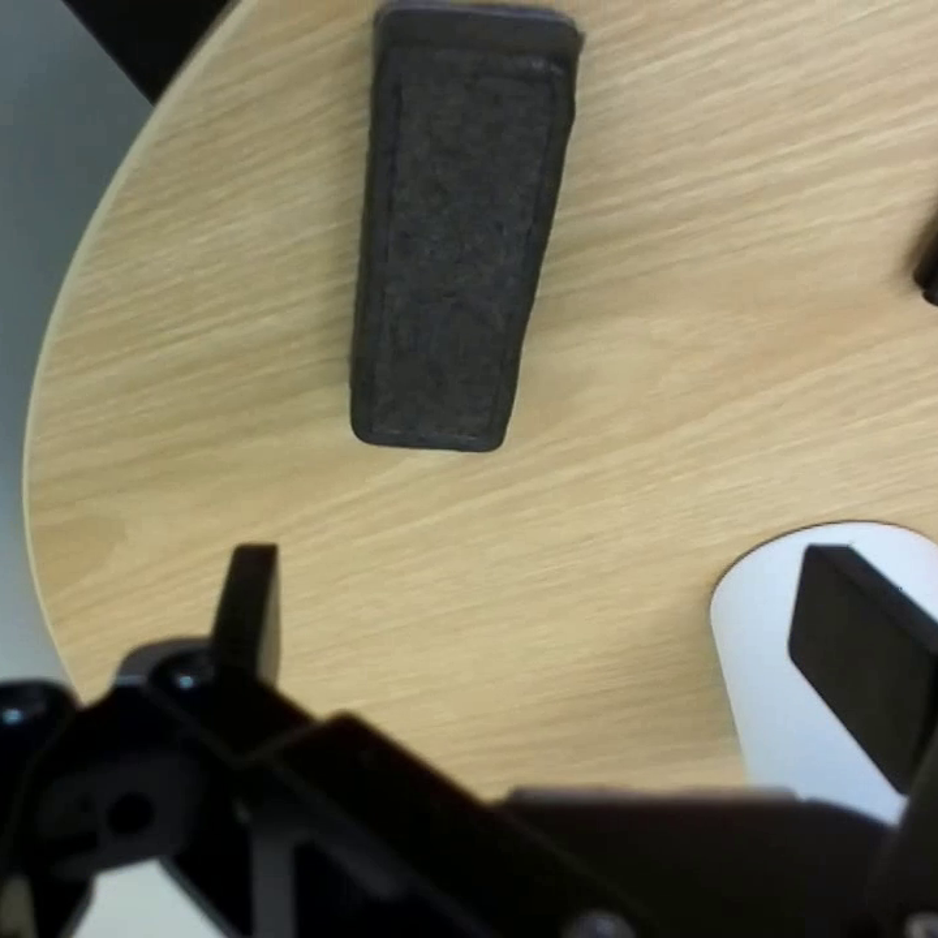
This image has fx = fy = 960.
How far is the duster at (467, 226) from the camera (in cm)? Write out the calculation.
Actual size ≈ 5.0 cm
Edges: (362, 219), (550, 233)
Size in the image = sqrt((550 - 362)^2 + (233 - 219)^2) = 189 px
Distance from the camera = focal length * actual size / size in the image = 960 * 5.0 / 189 = 25.4 cm
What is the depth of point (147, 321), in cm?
30.3
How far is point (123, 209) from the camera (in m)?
0.277
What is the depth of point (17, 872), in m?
0.086
